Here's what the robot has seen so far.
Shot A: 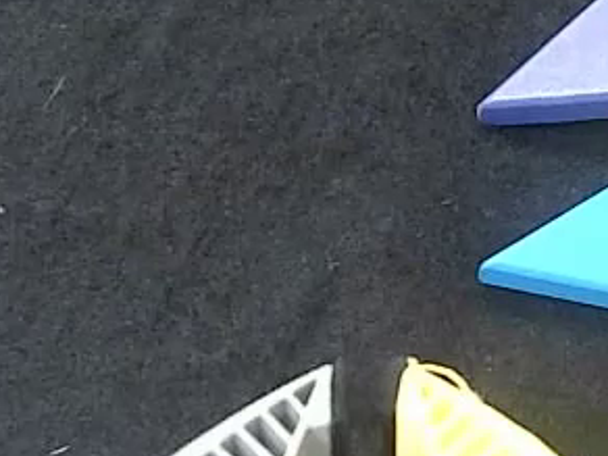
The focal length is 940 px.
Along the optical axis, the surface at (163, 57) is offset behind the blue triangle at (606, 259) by 1.6 inches.
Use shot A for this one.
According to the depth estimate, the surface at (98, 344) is 7.4 inches from the camera.
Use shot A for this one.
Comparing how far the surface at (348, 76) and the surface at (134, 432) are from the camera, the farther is the surface at (348, 76).
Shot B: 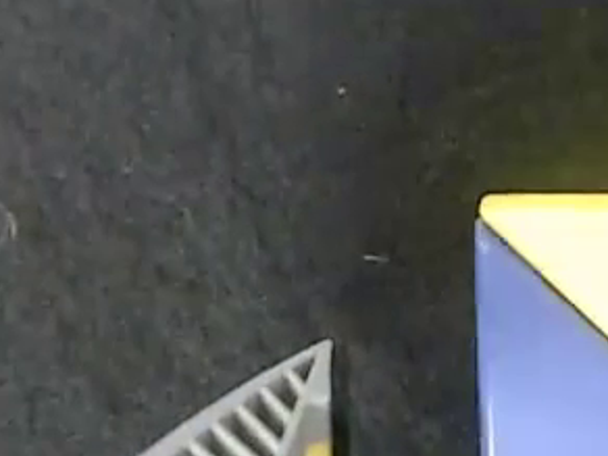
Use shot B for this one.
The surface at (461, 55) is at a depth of 4.2 inches.
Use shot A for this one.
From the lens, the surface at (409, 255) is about 7.5 inches away.
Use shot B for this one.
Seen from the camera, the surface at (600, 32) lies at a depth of 4.0 inches.
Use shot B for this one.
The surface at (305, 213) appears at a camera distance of 4.5 inches.
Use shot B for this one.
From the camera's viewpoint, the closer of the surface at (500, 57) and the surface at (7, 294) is the surface at (500, 57).
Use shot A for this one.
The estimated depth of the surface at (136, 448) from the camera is 7.0 inches.
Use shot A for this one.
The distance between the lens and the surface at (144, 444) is 7.0 inches.
